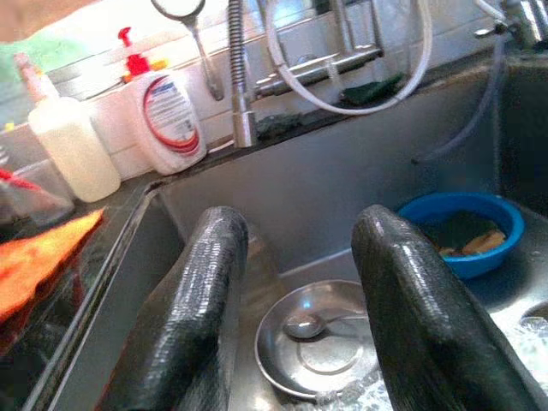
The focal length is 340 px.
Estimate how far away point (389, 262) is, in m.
0.073
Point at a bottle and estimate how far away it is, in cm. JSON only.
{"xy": [60, 123], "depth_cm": 44.2}
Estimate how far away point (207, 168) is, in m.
0.471
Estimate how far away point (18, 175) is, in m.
0.436
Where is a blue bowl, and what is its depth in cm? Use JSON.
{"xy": [432, 209], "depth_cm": 52.3}
